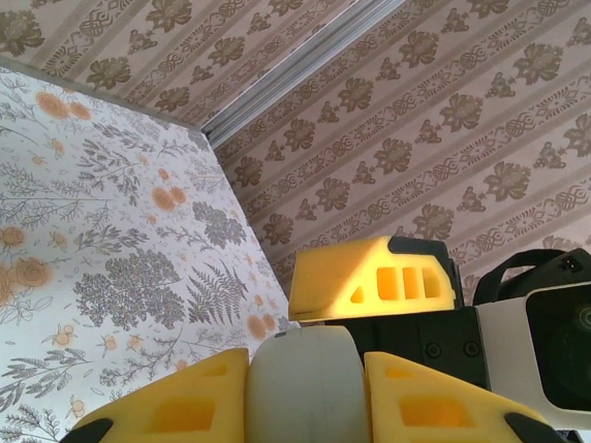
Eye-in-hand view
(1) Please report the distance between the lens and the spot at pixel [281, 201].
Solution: 82.3 cm.
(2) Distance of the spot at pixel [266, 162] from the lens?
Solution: 83.9 cm.
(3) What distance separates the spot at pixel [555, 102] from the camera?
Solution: 63.1 cm.
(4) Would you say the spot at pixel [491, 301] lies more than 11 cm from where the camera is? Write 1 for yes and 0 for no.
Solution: 1
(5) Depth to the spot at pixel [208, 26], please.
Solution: 62.3 cm.
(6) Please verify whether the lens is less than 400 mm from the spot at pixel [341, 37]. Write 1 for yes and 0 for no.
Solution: 0
